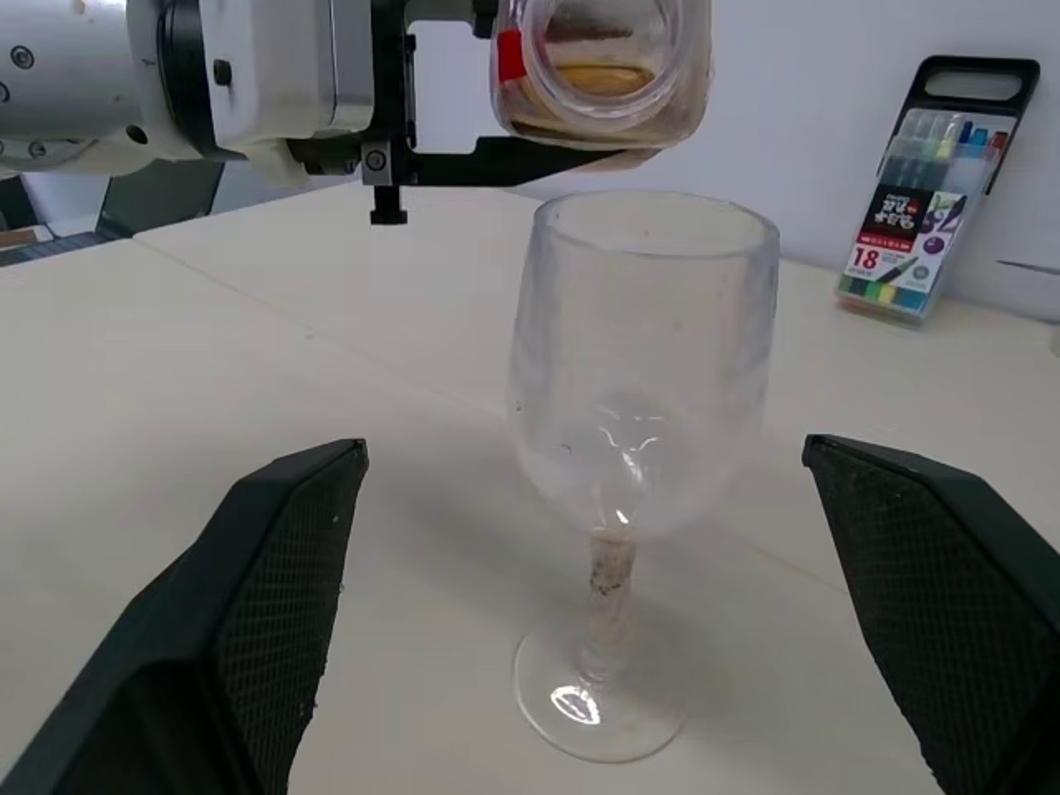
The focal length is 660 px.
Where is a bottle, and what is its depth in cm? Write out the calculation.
Location: (650, 90)
Edge pixels: (494, 77), (709, 77)
Size in the image = 709 - 494 = 215 px
True size ≈ 5.8 cm
Distance = focal length * true size / size in the image = 660 * 5.8 / 215 = 17.8 cm
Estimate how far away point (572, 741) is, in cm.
22.0
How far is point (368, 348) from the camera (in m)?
0.46
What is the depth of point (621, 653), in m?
0.25
